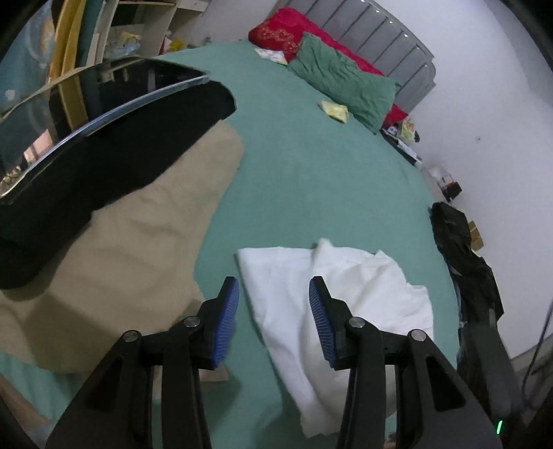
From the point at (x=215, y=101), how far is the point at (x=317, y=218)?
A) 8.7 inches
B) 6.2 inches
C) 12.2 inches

A

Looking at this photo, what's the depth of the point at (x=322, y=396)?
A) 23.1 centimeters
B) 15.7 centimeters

B

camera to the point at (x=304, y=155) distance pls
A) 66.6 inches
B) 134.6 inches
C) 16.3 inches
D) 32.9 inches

C

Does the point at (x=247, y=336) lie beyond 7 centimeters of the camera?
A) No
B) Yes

B

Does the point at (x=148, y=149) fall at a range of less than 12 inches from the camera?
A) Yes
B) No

A

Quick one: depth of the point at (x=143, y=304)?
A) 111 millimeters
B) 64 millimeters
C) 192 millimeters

A

